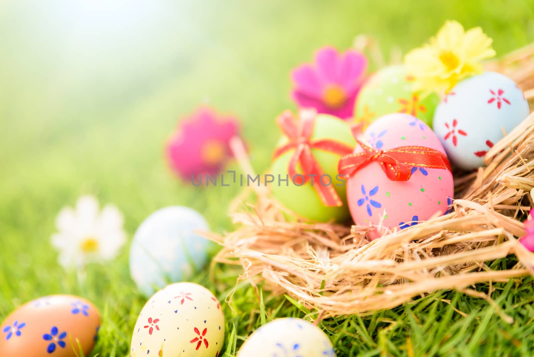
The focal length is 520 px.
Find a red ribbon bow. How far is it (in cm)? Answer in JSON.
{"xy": [394, 160], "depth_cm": 22.7}
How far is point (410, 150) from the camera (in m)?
0.23
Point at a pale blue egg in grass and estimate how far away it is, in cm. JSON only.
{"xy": [168, 248], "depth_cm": 27.4}
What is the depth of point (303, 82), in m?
0.33
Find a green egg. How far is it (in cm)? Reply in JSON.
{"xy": [329, 165], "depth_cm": 26.5}
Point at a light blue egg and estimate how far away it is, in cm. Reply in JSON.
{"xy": [478, 117], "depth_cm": 24.3}
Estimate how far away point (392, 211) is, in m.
0.23
